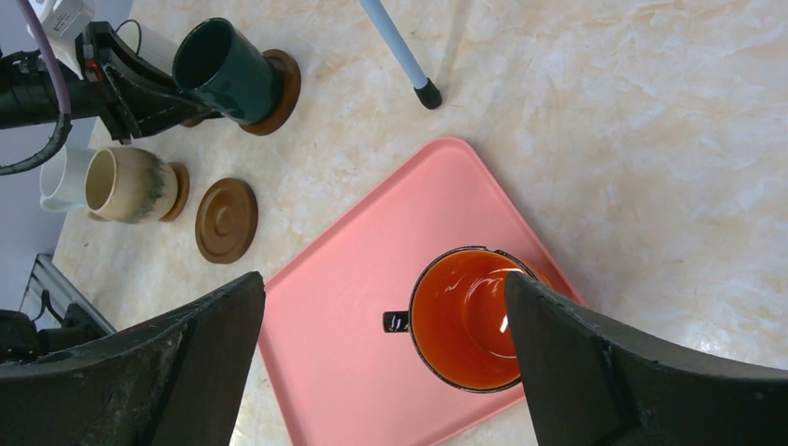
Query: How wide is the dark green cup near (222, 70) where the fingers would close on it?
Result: To grasp the dark green cup near (222, 70), the gripper must open about 8 centimetres.
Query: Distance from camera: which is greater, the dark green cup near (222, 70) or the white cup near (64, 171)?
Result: Looking at the dark green cup near (222, 70) and the white cup near (64, 171), the one further back is the white cup.
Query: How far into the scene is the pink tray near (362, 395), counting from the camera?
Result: From the lens, the pink tray near (362, 395) is about 37 centimetres away.
